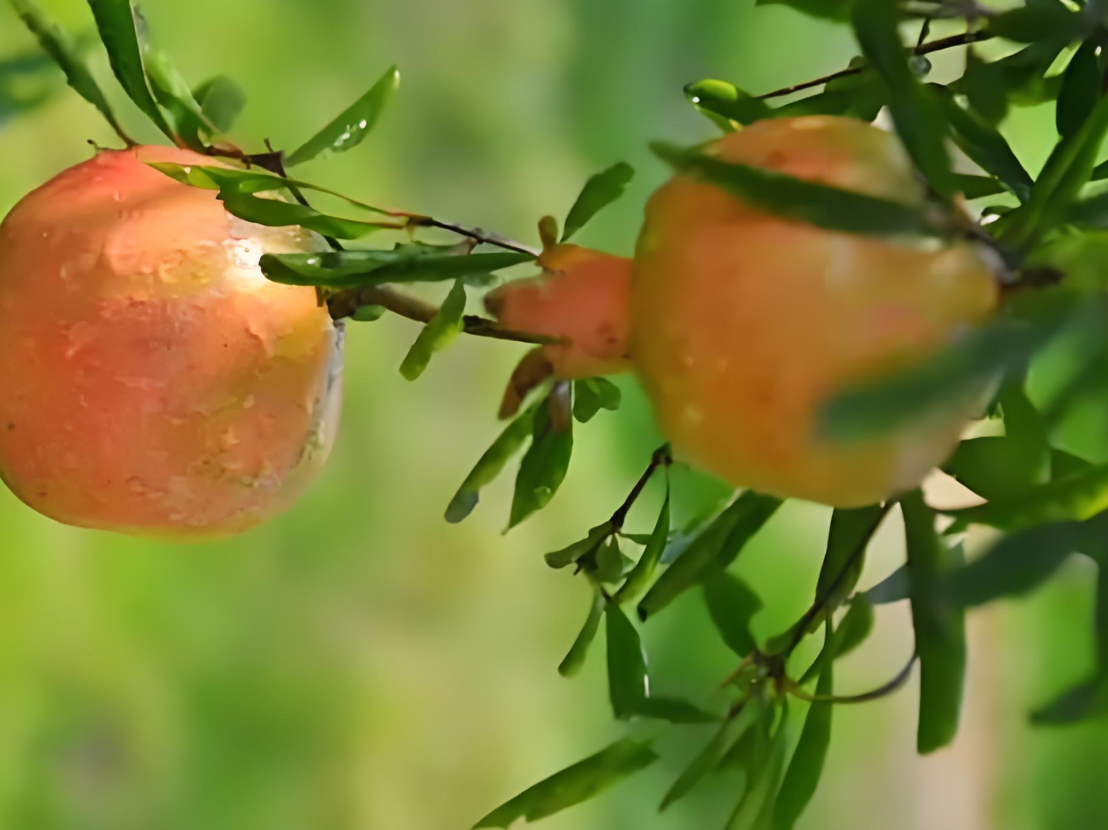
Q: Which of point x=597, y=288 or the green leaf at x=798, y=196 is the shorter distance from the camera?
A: Should be the green leaf at x=798, y=196.
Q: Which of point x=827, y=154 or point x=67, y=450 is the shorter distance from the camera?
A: Should be point x=827, y=154.
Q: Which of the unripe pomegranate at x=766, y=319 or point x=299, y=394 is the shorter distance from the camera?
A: Should be the unripe pomegranate at x=766, y=319.
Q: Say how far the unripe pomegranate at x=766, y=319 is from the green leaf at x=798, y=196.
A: About 1.2 inches.
